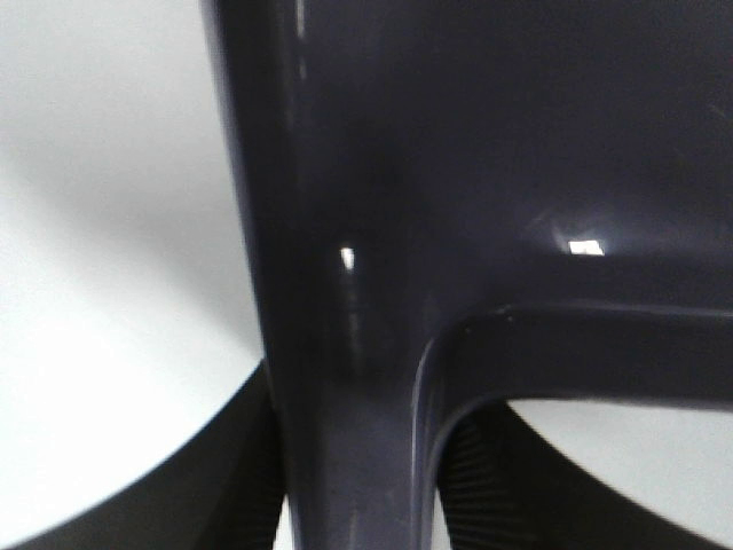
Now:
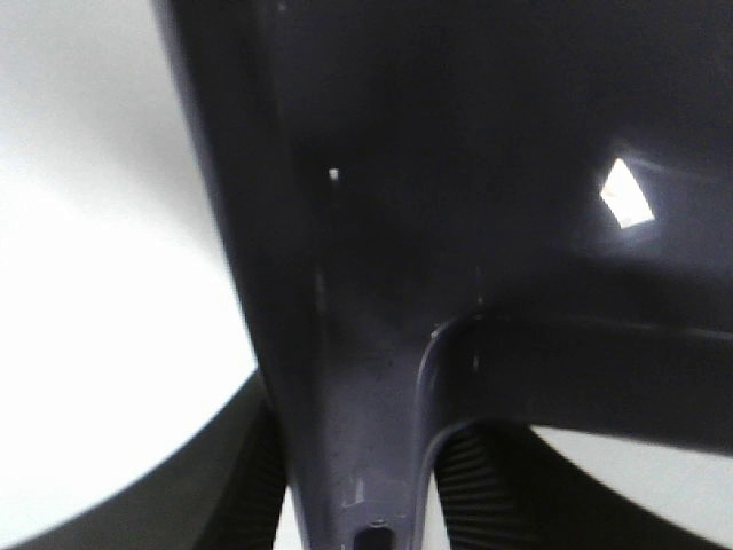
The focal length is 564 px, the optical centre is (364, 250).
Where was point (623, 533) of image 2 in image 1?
on the gripper
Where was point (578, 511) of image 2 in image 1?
on the gripper
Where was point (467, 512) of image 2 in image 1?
on the gripper
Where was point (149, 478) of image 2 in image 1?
on the gripper
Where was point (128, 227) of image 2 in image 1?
hidden
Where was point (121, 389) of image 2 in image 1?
out of view
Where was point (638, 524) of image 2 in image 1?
on the gripper
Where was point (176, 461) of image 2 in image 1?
on the gripper
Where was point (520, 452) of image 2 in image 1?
on the gripper
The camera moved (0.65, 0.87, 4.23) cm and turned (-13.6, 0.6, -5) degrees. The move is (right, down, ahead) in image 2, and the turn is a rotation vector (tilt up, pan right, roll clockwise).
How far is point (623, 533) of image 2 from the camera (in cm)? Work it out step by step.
Match in image 1: it moves with the camera, so can't triangulate
Estimated depth ≈ 6.2 cm
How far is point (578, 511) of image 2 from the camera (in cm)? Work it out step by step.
Match in image 1: it moves with the camera, so can't triangulate
Estimated depth ≈ 6.7 cm
